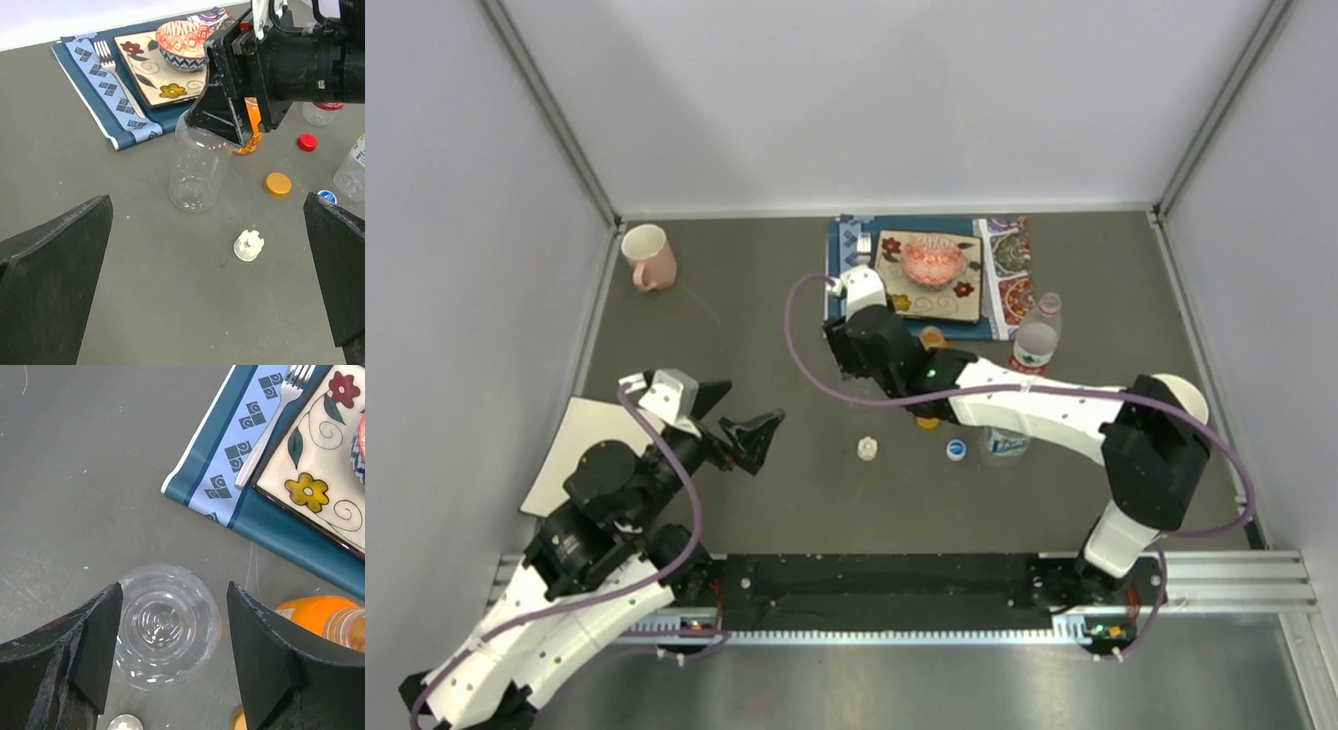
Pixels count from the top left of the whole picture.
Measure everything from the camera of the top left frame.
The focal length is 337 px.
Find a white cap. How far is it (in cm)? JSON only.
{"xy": [249, 245], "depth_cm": 41.5}
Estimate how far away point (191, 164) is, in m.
0.379
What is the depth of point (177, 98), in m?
0.568
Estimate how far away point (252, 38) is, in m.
0.242
